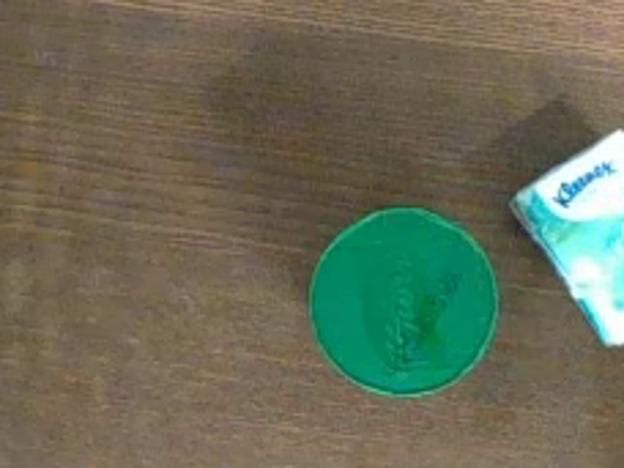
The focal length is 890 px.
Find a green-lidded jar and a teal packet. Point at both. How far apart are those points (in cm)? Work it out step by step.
Green-lidded jar: at (406, 294), depth: about 31.0 cm
Teal packet: at (595, 212), depth: about 36.1 cm
Difference across the image: about 8.7 cm
Depth difference = 36.1 - 31.0 = 5.1 cm
Total distance = sqrt(difference across the image^2 + depth difference^2) = sqrt(8.7^2 + 5.1^2) = 10.1 cm
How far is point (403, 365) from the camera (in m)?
0.310
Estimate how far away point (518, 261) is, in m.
0.392
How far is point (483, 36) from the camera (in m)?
0.395
